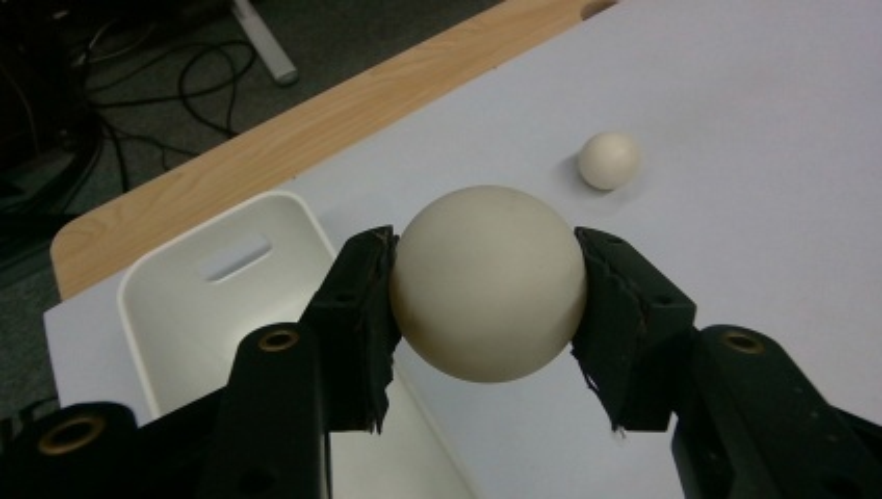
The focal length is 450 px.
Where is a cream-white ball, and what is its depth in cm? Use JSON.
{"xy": [610, 150], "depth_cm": 30.2}
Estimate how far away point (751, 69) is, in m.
0.375
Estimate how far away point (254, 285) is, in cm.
27.3
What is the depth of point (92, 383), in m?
0.290
